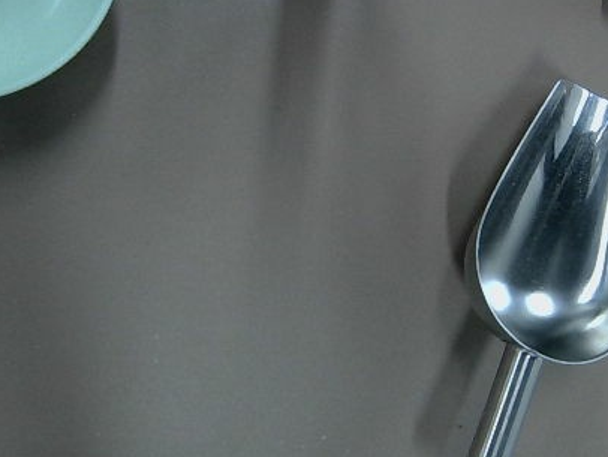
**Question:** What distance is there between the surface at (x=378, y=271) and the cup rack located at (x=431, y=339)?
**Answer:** Cup rack not found

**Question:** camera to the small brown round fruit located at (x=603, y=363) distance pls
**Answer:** No small brown round fruit visible

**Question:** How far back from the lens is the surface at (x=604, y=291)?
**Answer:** 353 mm

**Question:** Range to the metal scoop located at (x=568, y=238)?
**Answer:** 357 mm

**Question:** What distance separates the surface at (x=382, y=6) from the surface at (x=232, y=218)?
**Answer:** 133 mm

